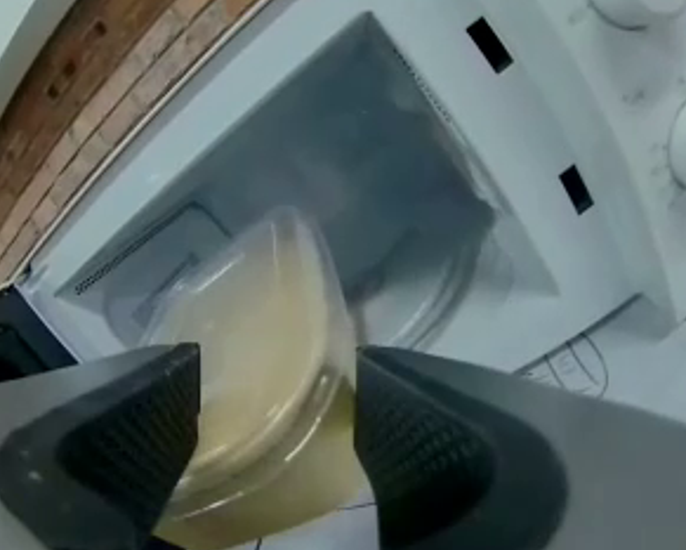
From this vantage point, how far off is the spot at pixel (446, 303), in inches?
9.5 in
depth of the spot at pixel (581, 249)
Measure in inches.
6.8 in
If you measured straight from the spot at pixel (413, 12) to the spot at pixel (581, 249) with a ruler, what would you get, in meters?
0.140 m
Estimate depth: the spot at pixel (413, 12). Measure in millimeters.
122 mm
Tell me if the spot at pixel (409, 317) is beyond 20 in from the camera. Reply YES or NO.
NO
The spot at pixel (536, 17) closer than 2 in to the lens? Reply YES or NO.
NO
